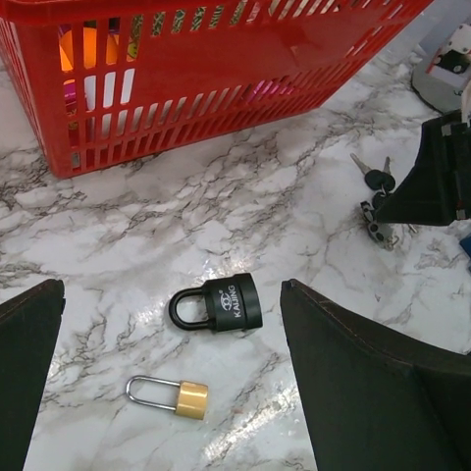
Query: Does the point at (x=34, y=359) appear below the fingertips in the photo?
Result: Yes.
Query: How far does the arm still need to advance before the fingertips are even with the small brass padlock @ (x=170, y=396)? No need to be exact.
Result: About 3 cm.
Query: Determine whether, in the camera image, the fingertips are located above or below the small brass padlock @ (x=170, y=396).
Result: Above.
